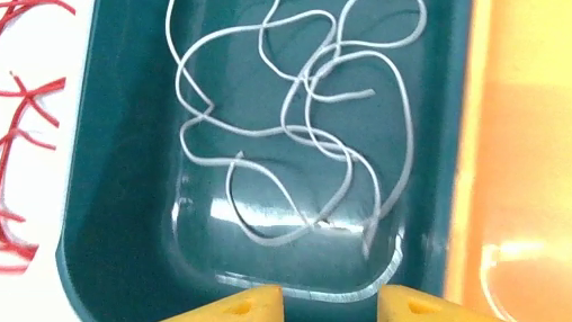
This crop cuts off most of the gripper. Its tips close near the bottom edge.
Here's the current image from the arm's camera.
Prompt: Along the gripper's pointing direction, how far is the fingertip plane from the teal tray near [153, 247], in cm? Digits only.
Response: 12.0

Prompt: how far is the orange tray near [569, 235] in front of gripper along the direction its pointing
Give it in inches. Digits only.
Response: 3.7

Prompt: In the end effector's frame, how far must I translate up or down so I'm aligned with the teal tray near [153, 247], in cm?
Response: 8.2 down

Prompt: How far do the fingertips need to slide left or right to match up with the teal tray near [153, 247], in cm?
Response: 9.4 left

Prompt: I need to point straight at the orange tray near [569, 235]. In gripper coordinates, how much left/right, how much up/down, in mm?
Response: 112 right, 56 down

